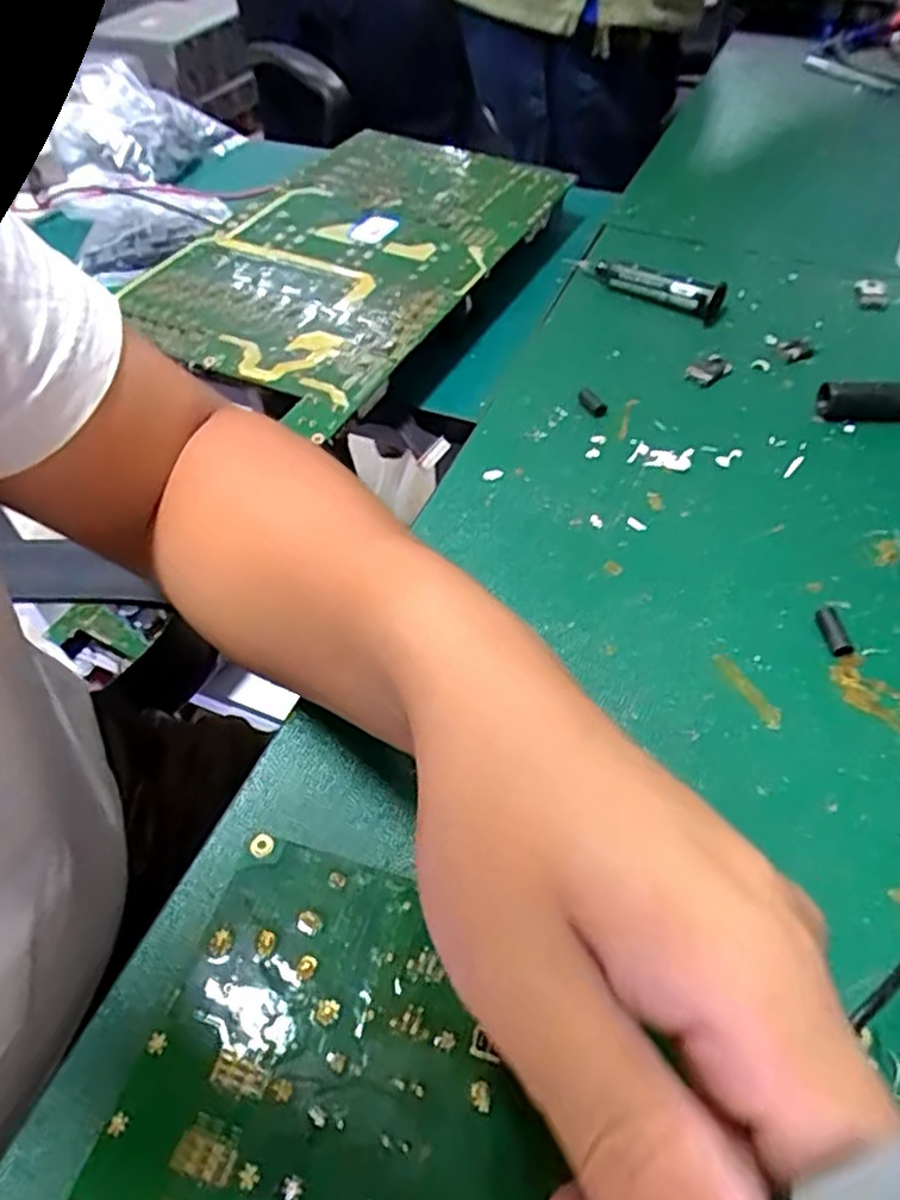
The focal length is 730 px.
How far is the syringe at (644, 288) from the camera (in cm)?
51.1
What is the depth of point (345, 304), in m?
0.494
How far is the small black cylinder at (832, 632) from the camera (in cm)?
32.7
